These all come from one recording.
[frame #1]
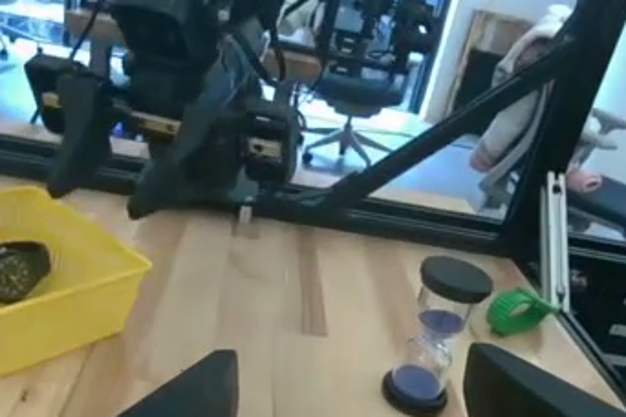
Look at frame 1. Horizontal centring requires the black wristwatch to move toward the right.
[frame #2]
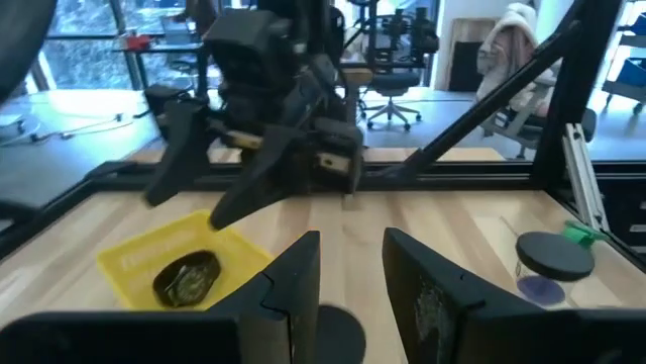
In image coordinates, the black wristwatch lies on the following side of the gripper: left.
